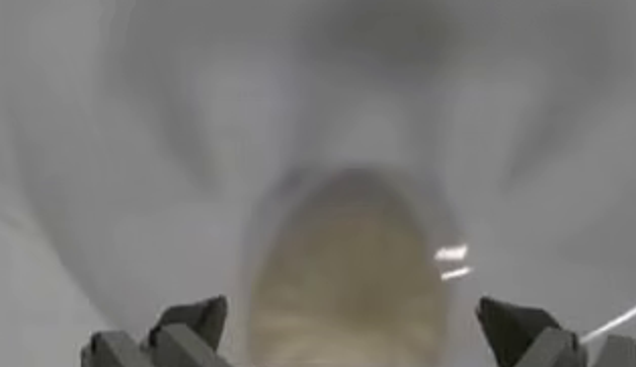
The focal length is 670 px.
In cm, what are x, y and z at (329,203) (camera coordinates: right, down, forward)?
(0.5, 0.8, 27.9)

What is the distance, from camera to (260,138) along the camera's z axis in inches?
10.82

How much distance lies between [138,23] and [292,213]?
99mm

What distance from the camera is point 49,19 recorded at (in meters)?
0.257

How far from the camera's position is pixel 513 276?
28.3cm

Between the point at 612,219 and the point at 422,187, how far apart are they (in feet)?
0.270

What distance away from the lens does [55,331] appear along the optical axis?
285 millimetres

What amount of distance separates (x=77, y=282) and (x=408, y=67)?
0.535 ft

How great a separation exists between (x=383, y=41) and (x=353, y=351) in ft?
0.432

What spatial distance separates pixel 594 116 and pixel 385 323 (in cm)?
12.3

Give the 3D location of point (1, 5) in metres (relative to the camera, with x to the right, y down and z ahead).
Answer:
(-0.128, -0.072, 0.264)

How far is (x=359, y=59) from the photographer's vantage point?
0.270 m

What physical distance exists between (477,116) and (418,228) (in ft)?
0.172

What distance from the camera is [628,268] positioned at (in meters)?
0.282

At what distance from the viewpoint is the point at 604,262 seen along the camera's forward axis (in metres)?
0.282

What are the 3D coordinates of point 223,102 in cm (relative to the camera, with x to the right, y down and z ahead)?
(-3.9, -3.3, 27.2)

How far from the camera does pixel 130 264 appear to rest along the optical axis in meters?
0.279

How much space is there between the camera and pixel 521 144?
27.6 cm
